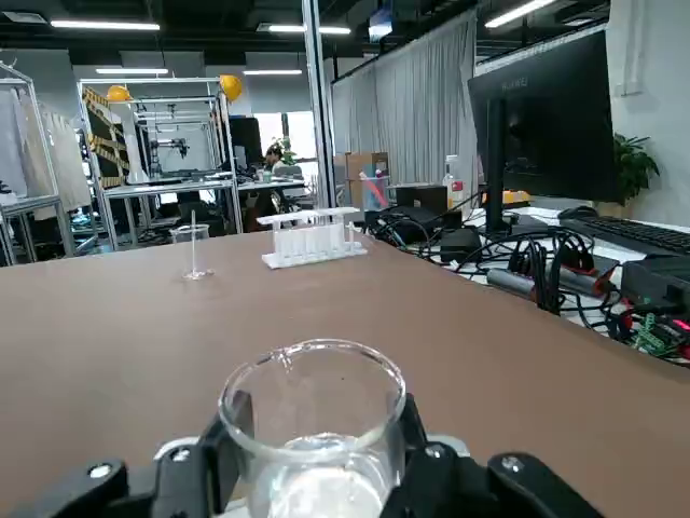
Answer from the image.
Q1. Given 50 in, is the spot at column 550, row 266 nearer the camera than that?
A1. yes

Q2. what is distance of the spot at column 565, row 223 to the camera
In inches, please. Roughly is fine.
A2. 43 in

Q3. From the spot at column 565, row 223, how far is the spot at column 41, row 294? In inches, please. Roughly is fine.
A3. 48 in

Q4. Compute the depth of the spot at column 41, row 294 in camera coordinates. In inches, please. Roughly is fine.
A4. 32 in

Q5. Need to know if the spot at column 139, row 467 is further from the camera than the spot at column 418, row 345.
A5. no

